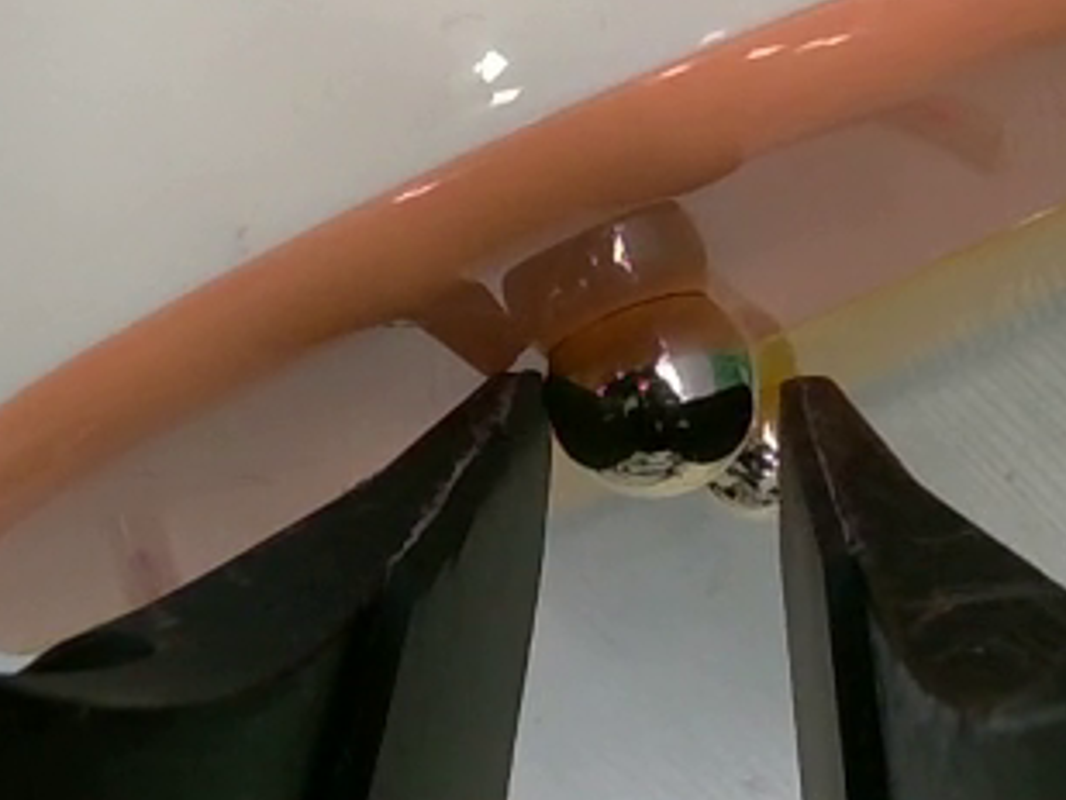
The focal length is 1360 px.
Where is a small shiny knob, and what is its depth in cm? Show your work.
Position in the image: (653, 384)
Edges: (557, 430), (752, 371)
Span in pixels = √((752 - 557)² + (430 - 371)²) = 204 px
Real span ≈ 2.3 cm
Distance from the camera = focal length · real span / span in pixels = 1360 · 2.3 / 204 = 15.3 cm
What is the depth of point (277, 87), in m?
0.117
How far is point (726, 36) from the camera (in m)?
0.112
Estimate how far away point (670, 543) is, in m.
0.351
